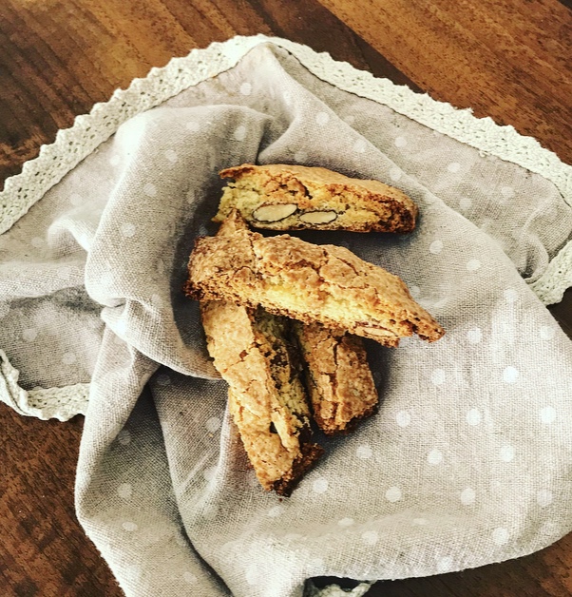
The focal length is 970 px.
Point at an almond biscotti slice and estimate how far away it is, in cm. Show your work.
Location: (307, 284)
Opposite edges: (191, 254), (442, 328)
Apparent size = √((442 − 191)² + (328 − 254)²) = 262 px
Physical size ≈ 8.8 cm
Distance = focal length × physical size ÷ apparent size = 970 × 8.8 ÷ 262 = 32.6 cm
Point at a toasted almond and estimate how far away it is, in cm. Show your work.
Location: (274, 212)
Opposite edges: (252, 215), (297, 207)
Apparent size = √((297 − 252)² + (215 − 207)²) = 46 px
Physical size ≈ 1.7 cm
Distance = focal length × physical size ÷ apparent size = 970 × 1.7 ÷ 46 = 35.8 cm
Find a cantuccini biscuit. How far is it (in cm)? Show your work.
Location: (261, 387)
Opposite edges: (221, 225), (292, 488)
Apparent size = √((292 − 221)² + (488 − 225)²) = 272 px
Physical size ≈ 9.4 cm
Distance = focal length × physical size ÷ apparent size = 970 × 9.4 ÷ 272 = 33.5 cm
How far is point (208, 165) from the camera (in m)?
0.362
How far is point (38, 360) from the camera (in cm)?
36.9
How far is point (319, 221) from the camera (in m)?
0.353
